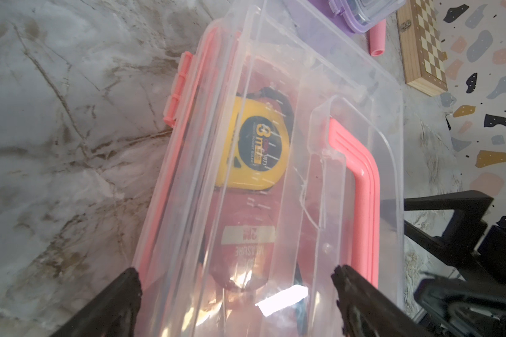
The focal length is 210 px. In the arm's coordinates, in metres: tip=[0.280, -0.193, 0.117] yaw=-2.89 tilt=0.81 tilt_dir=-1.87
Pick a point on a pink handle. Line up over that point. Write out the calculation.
Pink handle: at (362, 165)
Going straight down, the gripper lands at: (182, 242)
Offset right in the picture ~ 0.077 m
Offset up in the picture ~ 0.053 m
Picture right, in the arm's axes = (cos(yaw), sin(yaw)) = (cos(-2.89), sin(-2.89)) = (-0.969, -0.249)
Picture up, in the arm's axes = (-sin(yaw), cos(yaw)) = (0.249, -0.969)
Move = offset right * picture right + offset up * picture up = 0.077 * (-0.969, -0.249) + 0.053 * (0.249, -0.969) = (-0.061, -0.071) m
New position = tip + move = (0.280, -0.193) + (-0.061, -0.071) = (0.219, -0.264) m
Length of the move = sqrt((-0.061)**2 + (-0.071)**2) = 0.094 m
Already lined up (within 0.02 m)? 0.094 >= 0.02, so no
